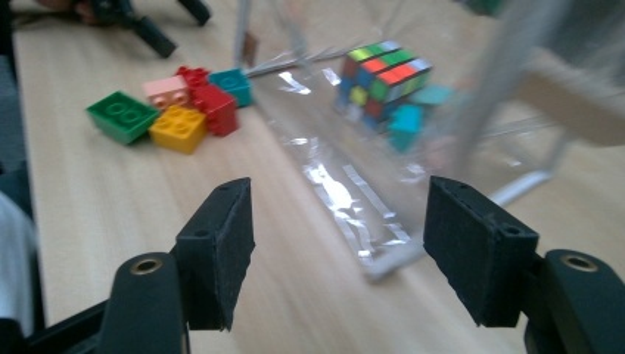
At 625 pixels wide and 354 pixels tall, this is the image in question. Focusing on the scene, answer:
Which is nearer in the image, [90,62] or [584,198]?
[584,198]

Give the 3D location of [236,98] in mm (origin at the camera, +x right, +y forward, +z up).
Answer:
(-68, 290, 71)

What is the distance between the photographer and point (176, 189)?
23.7 cm

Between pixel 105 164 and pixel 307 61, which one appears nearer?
pixel 105 164

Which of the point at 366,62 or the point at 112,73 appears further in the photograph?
the point at 112,73

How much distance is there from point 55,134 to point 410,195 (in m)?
0.29

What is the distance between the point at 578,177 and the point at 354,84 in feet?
0.72

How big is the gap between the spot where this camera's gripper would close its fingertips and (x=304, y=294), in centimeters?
10.8

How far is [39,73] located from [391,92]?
13.19 inches

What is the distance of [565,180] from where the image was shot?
11.11 inches

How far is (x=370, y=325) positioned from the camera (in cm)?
18.9

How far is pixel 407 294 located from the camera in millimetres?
203

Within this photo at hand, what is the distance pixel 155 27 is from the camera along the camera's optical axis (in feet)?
1.06

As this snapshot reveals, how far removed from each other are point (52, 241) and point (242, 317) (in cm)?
13.3

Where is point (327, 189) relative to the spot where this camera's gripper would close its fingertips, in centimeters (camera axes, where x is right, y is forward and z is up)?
(0.4, 13.8, -0.3)

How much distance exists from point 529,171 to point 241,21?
0.29m

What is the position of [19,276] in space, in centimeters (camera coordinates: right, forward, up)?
(-20.3, 22.2, -6.9)

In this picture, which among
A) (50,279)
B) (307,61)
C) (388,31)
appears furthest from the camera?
(388,31)

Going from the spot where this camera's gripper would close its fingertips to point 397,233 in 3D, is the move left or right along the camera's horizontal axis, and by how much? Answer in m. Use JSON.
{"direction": "right", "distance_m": 0.052}

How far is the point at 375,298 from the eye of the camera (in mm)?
200

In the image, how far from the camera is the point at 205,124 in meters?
0.27

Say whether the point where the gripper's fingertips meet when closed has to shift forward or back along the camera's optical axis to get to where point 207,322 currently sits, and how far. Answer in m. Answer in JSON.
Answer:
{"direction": "back", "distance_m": 0.045}

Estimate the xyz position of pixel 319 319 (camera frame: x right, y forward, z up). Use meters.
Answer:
(0.004, 0.189, -0.084)

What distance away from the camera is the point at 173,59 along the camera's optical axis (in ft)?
1.14

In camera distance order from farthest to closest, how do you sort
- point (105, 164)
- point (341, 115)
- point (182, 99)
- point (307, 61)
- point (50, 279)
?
point (307, 61) → point (341, 115) → point (182, 99) → point (105, 164) → point (50, 279)

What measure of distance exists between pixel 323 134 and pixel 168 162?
0.13 metres

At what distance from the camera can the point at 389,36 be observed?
40.5cm
